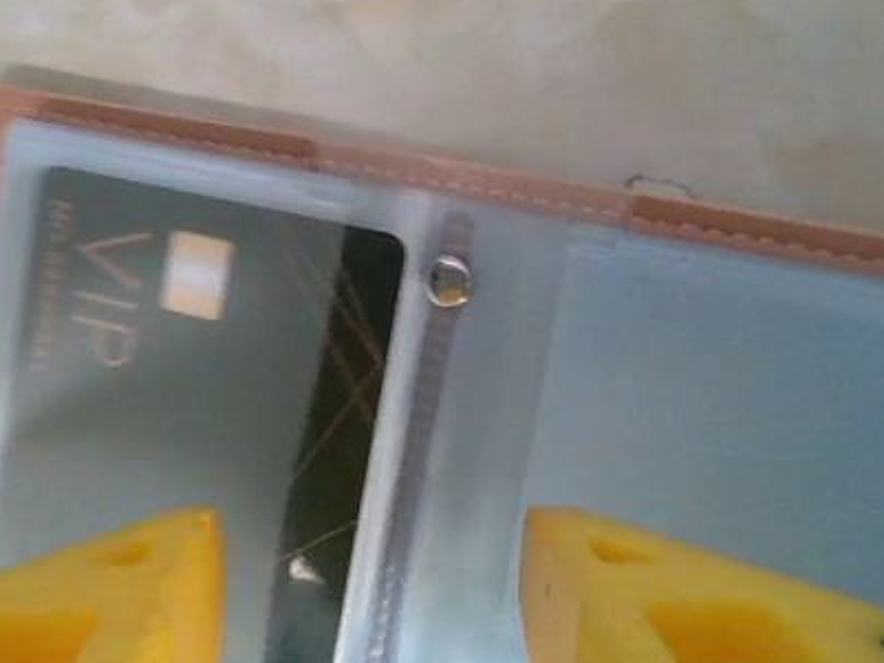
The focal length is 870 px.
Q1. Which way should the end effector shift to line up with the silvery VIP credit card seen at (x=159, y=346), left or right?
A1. Left, I think.

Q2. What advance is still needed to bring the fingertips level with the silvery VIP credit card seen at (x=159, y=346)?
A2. Estimated 0.033 m.

